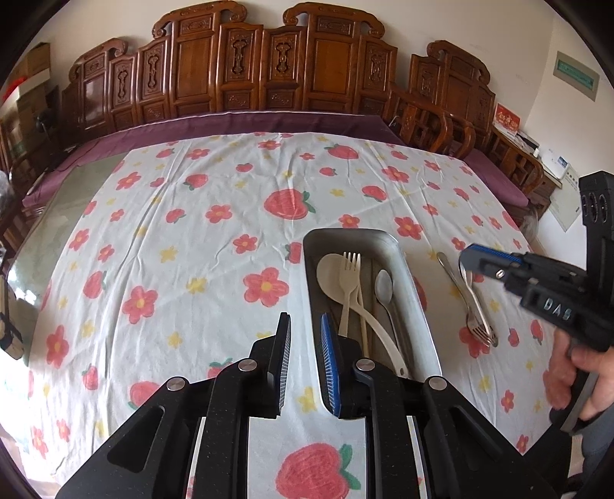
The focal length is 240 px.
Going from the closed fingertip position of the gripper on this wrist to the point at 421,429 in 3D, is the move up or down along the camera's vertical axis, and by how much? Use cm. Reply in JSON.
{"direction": "down", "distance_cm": 1.8}

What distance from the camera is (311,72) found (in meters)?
0.892

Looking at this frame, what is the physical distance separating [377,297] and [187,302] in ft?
0.765

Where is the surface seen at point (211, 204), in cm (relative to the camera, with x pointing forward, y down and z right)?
(36.5, -9.5, -15.9)

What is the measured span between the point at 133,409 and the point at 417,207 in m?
0.547

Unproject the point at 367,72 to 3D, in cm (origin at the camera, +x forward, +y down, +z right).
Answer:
(90.0, -97.3, 31.6)

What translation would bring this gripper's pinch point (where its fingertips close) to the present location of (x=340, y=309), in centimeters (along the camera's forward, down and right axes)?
(14.1, 2.2, 4.0)

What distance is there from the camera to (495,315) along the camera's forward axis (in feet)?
0.939

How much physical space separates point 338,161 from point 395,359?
419 millimetres

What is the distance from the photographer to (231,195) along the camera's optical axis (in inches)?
15.07

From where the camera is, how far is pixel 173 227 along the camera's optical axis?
1.069 feet

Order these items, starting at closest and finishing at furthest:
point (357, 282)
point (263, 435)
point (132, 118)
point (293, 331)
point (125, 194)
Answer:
point (263, 435), point (293, 331), point (357, 282), point (125, 194), point (132, 118)

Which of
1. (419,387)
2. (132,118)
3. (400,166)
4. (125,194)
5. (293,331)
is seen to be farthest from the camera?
(132,118)

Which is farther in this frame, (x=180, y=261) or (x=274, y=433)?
(x=180, y=261)

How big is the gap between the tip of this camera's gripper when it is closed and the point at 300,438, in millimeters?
148

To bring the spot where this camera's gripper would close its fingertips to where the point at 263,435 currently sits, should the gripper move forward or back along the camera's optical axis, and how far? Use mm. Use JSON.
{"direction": "forward", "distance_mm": 51}

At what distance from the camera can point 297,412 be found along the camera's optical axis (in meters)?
0.200

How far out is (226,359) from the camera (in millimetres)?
225

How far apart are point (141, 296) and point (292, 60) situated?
1.194 meters

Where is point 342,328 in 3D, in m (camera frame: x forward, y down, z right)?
(0.243, 0.072, 0.038)

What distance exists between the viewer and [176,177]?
0.409 meters

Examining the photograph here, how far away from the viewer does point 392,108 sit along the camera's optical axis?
980 mm

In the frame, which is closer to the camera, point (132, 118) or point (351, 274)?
point (351, 274)

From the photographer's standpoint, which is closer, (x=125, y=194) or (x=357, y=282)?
(x=357, y=282)

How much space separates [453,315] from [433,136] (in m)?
0.769

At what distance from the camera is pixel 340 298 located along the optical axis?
0.266 metres

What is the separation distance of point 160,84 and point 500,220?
1550 millimetres
